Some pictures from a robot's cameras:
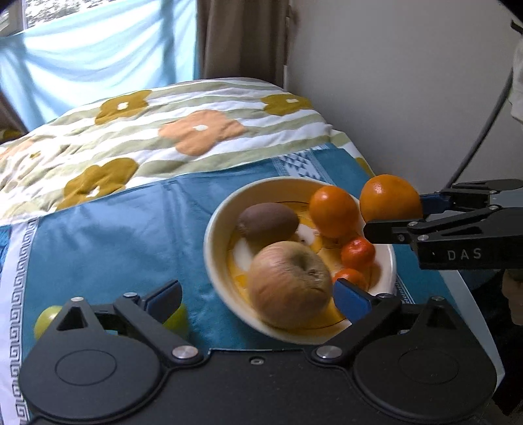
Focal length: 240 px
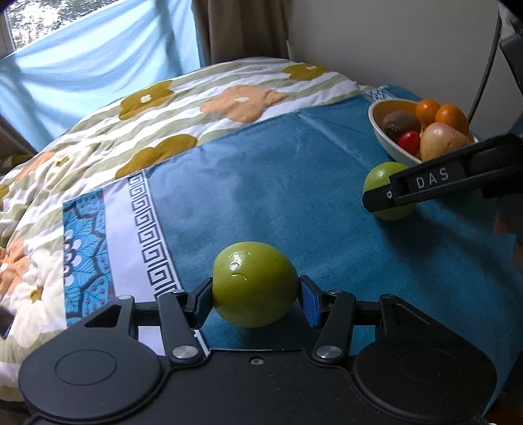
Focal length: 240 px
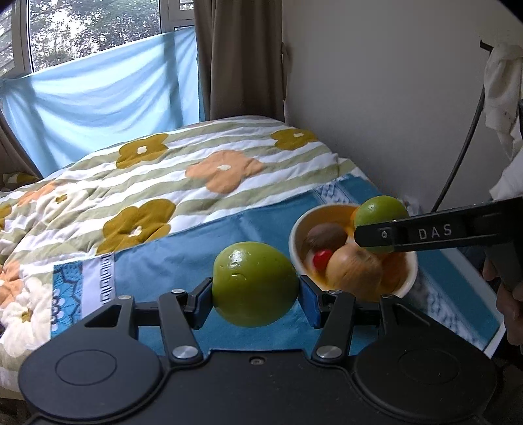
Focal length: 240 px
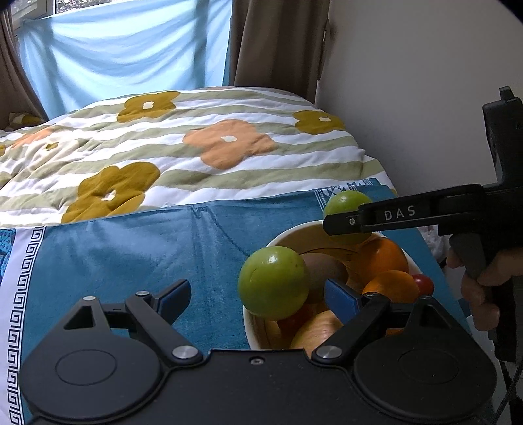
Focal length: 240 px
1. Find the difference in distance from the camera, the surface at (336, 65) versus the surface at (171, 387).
Roughly 98.2 centimetres.
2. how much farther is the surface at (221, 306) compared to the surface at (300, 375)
Roughly 16.8 centimetres.
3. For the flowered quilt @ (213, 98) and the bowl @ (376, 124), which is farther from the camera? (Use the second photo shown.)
The flowered quilt.
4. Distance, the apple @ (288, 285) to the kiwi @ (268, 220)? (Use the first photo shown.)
Roughly 9.5 centimetres.
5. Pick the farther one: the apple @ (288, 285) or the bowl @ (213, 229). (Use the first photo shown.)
The bowl.
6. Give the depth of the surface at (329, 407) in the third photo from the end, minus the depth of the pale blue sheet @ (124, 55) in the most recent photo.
-93.5 centimetres.
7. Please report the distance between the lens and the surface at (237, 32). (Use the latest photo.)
Roughly 100.8 centimetres.
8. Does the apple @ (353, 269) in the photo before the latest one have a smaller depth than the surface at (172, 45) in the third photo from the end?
Yes.
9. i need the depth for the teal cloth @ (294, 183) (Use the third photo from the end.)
Roughly 25.5 centimetres.
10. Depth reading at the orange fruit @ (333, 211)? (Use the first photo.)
Roughly 25.2 centimetres.
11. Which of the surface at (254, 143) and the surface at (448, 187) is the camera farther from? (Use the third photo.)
The surface at (254, 143).
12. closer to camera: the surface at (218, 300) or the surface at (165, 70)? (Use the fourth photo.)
The surface at (218, 300).
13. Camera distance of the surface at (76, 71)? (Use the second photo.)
Roughly 87.5 centimetres.
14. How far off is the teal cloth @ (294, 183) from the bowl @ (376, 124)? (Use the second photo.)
Roughly 13.5 centimetres.
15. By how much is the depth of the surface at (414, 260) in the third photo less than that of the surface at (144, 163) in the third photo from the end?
31.0 centimetres.
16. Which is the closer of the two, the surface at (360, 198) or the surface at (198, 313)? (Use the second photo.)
The surface at (198, 313).
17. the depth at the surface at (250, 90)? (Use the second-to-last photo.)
Roughly 138.8 centimetres.
